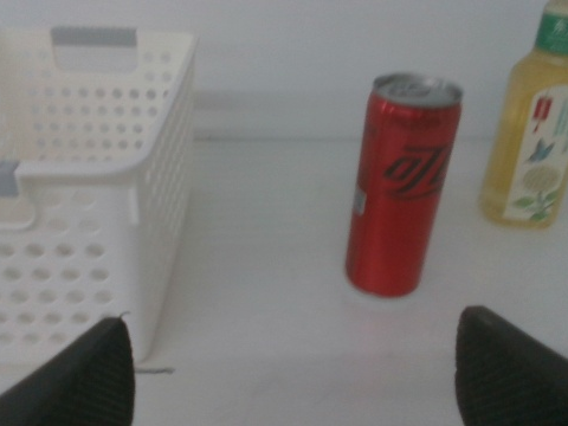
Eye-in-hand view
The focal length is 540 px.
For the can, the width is 5.4 cm.
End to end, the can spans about 15.2 cm.
